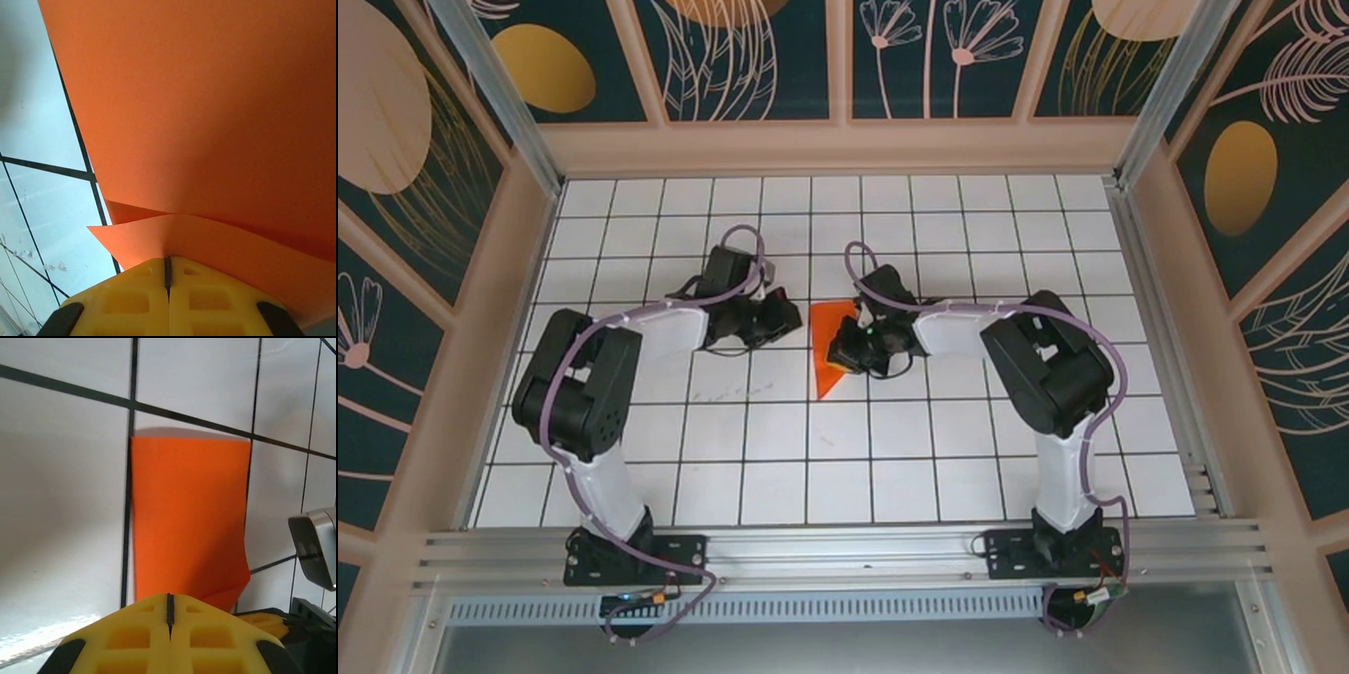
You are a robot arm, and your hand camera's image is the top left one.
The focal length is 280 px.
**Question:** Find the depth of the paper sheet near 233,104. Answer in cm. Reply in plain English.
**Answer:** The camera is 6.0 cm from the paper sheet near 233,104.

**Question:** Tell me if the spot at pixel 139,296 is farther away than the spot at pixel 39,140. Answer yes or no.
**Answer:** no

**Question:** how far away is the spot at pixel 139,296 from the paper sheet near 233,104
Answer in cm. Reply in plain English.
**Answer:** ~5.3 cm

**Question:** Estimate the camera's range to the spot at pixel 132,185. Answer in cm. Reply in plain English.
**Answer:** Maybe 9.4 cm.

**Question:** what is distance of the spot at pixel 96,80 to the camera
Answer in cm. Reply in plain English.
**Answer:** Somewhere near 8.5 cm.

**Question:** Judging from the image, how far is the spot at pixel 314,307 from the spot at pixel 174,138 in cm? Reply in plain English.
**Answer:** Looks like 5.3 cm.

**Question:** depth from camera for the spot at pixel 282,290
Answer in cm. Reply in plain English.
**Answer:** Depth: 6.8 cm.

